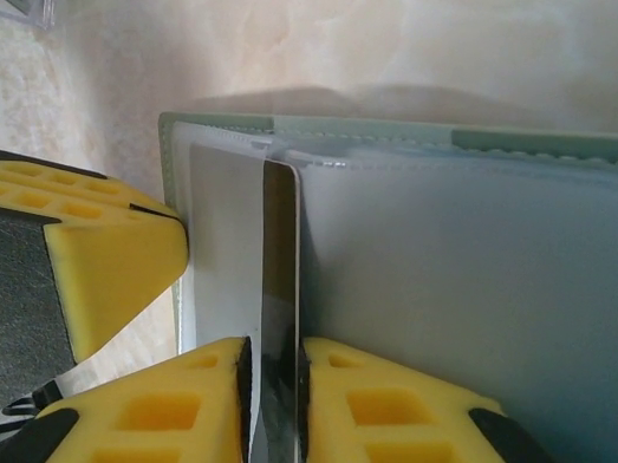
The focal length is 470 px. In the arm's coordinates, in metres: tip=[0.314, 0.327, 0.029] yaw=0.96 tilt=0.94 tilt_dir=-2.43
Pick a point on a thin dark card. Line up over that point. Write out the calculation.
Thin dark card: at (279, 250)
Going straight down, the gripper lands at: (289, 353)
Gap right in the picture: about -0.009 m
Gap up in the picture: about 0.018 m
Picture right, in the arm's axes = (cos(yaw), sin(yaw)) = (cos(0.96), sin(0.96)) = (0.574, 0.819)
Picture up, in the arm's axes = (-sin(yaw), cos(yaw)) = (-0.819, 0.574)
Move = gap right * picture right + gap up * picture up = -0.009 * (0.574, 0.819) + 0.018 * (-0.819, 0.574) = (-0.020, 0.003) m
Goal = tip + move = (0.314, 0.327) + (-0.020, 0.003) = (0.294, 0.330) m
Length of the move = sqrt((-0.020)^2 + 0.003^2) = 0.02022 m
Lined up to begin with (within 0.02 m)? 0.02022 >= 0.02, so no
